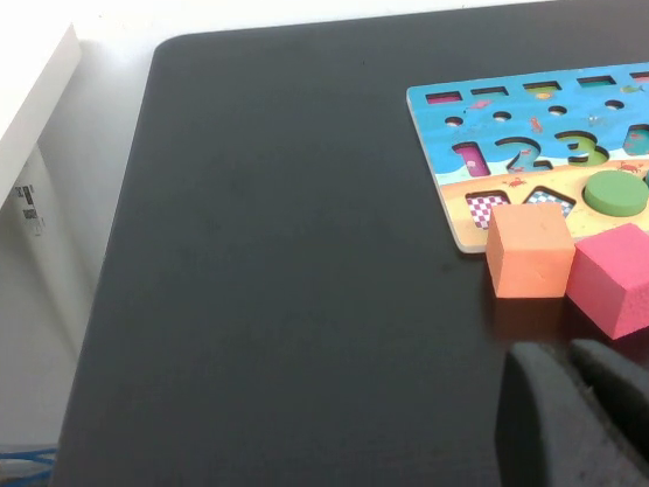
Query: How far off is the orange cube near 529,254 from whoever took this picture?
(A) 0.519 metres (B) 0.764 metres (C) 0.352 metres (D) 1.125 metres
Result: (C)
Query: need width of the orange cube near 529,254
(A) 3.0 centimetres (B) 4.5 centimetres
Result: (B)
